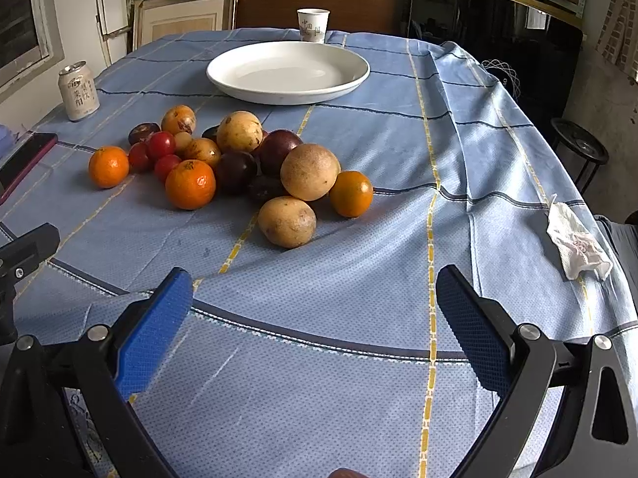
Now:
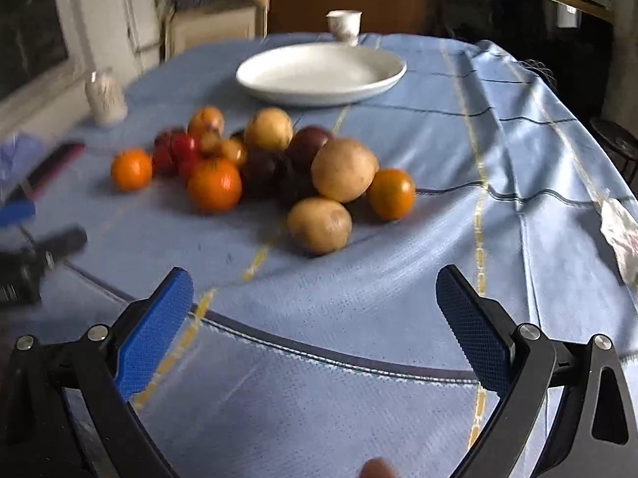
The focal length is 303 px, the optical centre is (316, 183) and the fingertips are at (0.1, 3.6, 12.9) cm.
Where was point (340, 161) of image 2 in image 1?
[307, 165]
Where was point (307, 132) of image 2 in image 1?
[276, 135]
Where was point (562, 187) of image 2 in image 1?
[512, 190]
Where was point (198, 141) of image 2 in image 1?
[173, 139]
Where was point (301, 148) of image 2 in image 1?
[271, 151]
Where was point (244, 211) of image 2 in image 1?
[217, 207]
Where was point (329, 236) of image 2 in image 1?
[296, 232]
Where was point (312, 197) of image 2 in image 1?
[281, 197]
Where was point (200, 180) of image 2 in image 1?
[178, 179]
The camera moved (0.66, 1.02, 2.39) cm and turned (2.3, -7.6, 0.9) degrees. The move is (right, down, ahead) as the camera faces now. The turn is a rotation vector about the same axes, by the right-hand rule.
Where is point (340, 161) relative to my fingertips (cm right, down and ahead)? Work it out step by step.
In image 1: (307, 165)
Lens distortion: small
With the camera's turn undone = (307, 165) rotated by (-2.3, 7.6, -0.9) degrees = (347, 177)
Disparity in y = 177 − 161 = 16 px
Pixels from centre = 177 − 183 = -6 px
Depth = (focal length × move down − pixels from centre × move ahead) / disparity = (303 × 1.02 − (-6) × 2.39) / 16 = (309.06 − (-14.34)) / 16 = 323.4 / 16 = 20.2 cm
Right of the camera = (x − centre x) × depth / focal length = (340 − 316) × 20.2 / 303 = 1.6 cm
Down from the camera = (y − centre y) × depth / focal length = (161 − 183) × 20.2 / 303 = -1.5 cm
From the fingertips = (right, down, depth) − fingertips = (1.6, -1.5, 20.2) − (0.1, 3.6, 12.9) = (1.5, -5.1, 7.3) cm
Would closing now pinch that exact spot? no
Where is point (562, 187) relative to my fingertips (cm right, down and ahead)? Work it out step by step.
In image 1: (512, 190)
Lens distortion: too large to triangulate
Estimated depth ≈ 22.3 cm
Right of the camera ≈ 23.9 cm
Down from the camera ≈ 0.4 cm
From the fingertips = (right, down, depth) − fingertips = (23.9, 0.4, 22.3) − (0.1, 3.6, 12.9) = (23.8, -3.2, 9.4) cm
Would closing now pinch that exact spot? no
